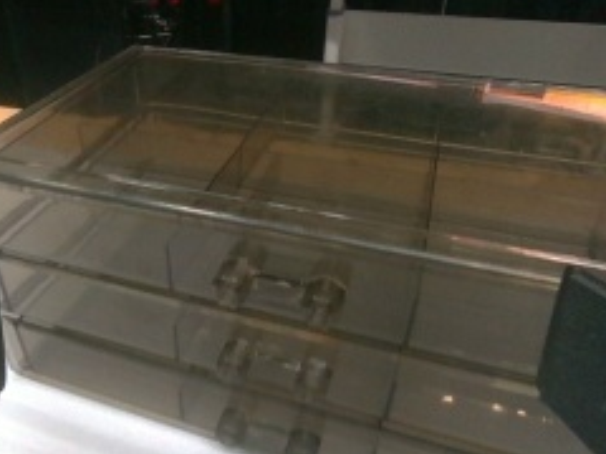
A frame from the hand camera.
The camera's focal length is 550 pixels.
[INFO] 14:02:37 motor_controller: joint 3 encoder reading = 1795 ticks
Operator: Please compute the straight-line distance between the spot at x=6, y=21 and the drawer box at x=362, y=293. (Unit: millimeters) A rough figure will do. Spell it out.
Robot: one thousand four hundred sixty-seven millimetres
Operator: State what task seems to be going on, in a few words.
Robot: Possibly opening or closing a drawer.
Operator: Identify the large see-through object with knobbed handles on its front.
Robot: It is a clear plastic organizer with stacked drawers.
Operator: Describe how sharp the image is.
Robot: The image is somewhat blurry and low in resolution.
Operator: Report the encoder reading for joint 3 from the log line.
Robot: The encoder reading for joint 3 is 1795 ticks.
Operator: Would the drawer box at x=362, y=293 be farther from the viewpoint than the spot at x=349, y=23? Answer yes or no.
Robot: no
